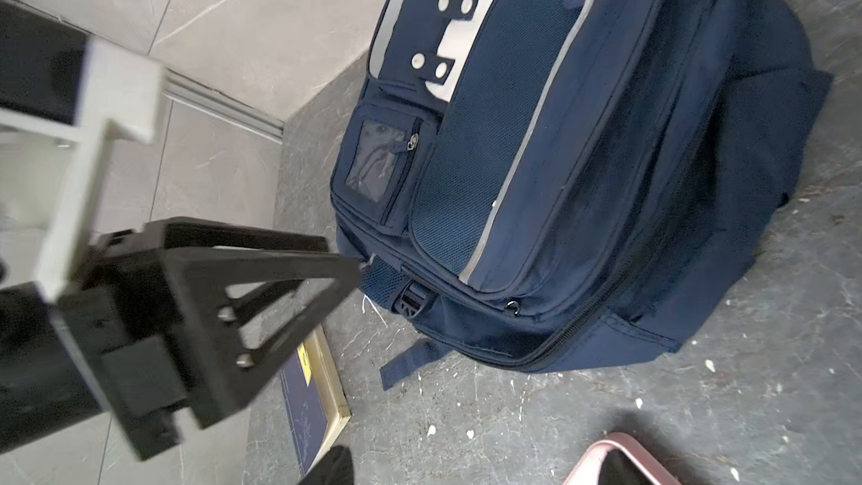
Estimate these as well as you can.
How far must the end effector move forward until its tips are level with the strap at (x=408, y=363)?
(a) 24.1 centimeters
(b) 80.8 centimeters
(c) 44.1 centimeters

(a)

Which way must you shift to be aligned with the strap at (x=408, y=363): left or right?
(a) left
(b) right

(a)

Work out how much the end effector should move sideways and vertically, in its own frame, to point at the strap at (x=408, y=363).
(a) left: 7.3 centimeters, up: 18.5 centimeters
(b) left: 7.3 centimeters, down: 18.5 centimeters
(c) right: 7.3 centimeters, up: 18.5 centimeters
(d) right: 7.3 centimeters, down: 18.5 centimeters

(b)

